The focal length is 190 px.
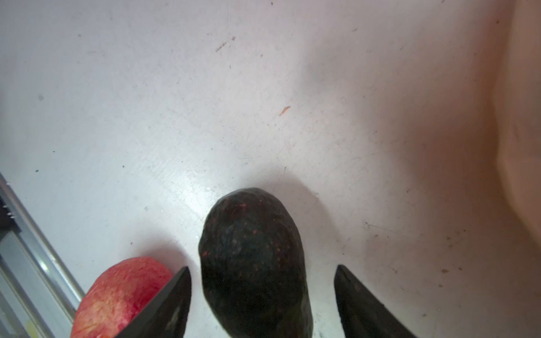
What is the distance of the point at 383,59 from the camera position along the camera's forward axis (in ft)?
0.43

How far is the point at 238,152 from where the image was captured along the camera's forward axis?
0.14 metres

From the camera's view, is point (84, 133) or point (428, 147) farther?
point (84, 133)

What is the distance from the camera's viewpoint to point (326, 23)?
5.37 inches

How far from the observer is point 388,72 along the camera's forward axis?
0.429 ft

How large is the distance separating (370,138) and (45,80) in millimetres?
272

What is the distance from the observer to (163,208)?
15.0cm

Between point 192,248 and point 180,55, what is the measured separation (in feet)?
0.47

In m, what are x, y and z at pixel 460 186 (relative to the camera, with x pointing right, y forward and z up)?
(0.131, 0.124, -0.011)

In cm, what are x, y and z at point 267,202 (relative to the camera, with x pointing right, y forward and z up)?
(0.4, 10.2, -1.7)

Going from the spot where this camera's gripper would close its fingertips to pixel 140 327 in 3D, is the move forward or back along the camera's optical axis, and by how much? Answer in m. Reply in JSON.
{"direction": "back", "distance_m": 0.034}

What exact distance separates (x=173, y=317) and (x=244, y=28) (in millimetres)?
172

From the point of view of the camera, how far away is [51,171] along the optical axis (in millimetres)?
164

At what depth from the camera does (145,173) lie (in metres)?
0.15

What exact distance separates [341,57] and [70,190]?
24.0 centimetres

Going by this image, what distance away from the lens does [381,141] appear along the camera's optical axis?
13.0 centimetres

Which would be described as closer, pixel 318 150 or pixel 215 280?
pixel 215 280

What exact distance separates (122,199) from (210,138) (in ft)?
0.29

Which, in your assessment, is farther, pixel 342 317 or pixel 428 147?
pixel 428 147

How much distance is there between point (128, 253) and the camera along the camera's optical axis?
15.3cm

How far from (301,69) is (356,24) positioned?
47 mm

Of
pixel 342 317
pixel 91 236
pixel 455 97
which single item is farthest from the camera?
pixel 91 236

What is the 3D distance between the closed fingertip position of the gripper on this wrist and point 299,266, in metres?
0.02

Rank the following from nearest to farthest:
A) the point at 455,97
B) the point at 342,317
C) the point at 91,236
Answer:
the point at 342,317 < the point at 455,97 < the point at 91,236

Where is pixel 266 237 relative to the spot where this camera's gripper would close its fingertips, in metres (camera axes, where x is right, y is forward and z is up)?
(0.004, -0.004, 0.019)

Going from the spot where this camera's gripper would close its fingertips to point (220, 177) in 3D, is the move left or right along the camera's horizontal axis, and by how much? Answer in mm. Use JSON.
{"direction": "left", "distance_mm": 29}

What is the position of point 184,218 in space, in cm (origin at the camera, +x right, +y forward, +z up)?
(-5.8, 14.7, -3.6)
